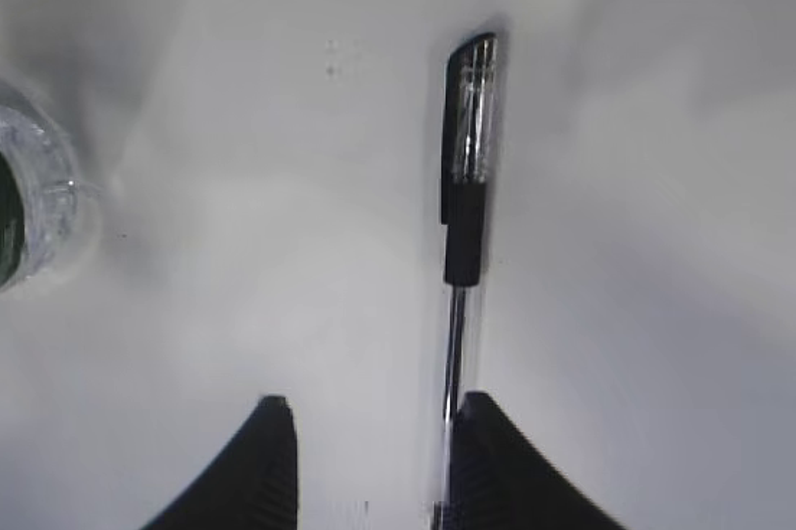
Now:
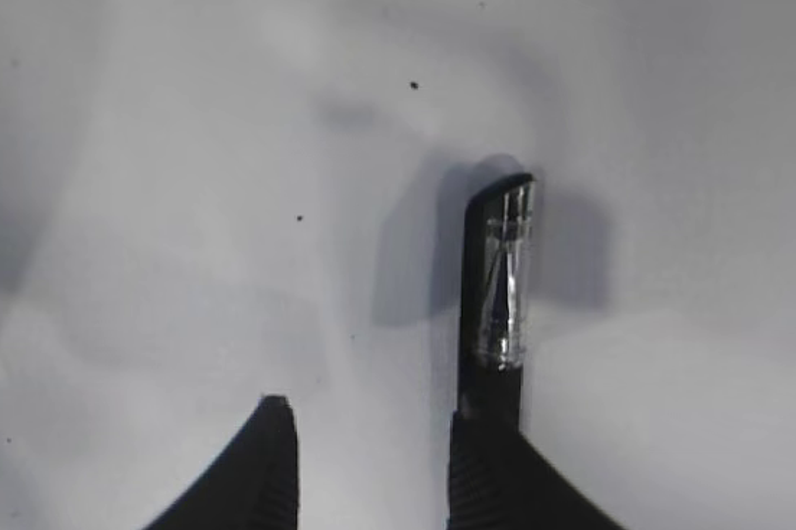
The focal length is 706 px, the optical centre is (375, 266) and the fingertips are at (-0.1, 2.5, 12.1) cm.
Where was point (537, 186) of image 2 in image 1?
[500, 38]
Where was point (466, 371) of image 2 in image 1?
[444, 186]
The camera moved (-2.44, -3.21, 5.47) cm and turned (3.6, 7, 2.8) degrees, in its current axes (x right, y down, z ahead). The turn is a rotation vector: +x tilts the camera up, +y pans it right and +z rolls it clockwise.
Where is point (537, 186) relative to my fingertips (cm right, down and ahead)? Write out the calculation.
In image 1: (500, 38)
Lens distortion: small
With the camera's turn undone = (500, 38) rotated by (-3.6, -7, -2.8) degrees = (401, 85)
Parallax in x = 401 - 537 = -136 px
Pixels from centre = 401 - 375 = 26 px
Depth = (focal length * move right - pixels from centre * move ahead) / parallax = (706 * (-2.44) - 26 * 5.47) / (-136) = (-1722.64 - 142.22) / (-136) = -1864.86 / (-136) = 13.7 cm
Right of the camera = (x - centre x) * depth / focal length = (537 - 375) * 13.7 / 706 = 3.1 cm
Down from the camera = (y - centre y) * depth / focal length = (186 - 266) * 13.7 / 706 = -1.6 cm
From the fingertips = (right, down, depth) - fingertips = (3.1, -1.6, 13.7) - (-0.1, 2.5, 12.1) = (3.2, -4.1, 1.6) cm
If I closed now, would that point be between the fingertips? no
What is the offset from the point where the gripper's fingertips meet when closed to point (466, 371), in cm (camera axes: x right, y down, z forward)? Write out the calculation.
In image 1: (444, 186)
Lens distortion: small
With the camera's turn undone = (444, 186) rotated by (-3.6, -7, -2.8) degrees = (355, 230)
Parallax in y = 230 - 371 = -141 px
Pixels from centre = 230 - 266 = -36 px
Depth = (focal length * move down - pixels from centre * move ahead) / parallax = (706 * (-3.21) - (-36) * 5.47) / (-141) = (-2266.26 - (-196.92)) / (-141) = -2069.34 / (-141) = 14.7 cm
Right of the camera = (x - centre x) * depth / focal length = (466 - 375) * 14.7 / 706 = 1.9 cm
Down from the camera = (y - centre y) * depth / focal length = (371 - 266) * 14.7 / 706 = 2.2 cm
From the fingertips = (right, down, depth) - fingertips = (1.9, 2.2, 14.7) - (-0.1, 2.5, 12.1) = (2.0, -0.3, 2.6) cm
If I closed now, would that point be between the fingertips? no
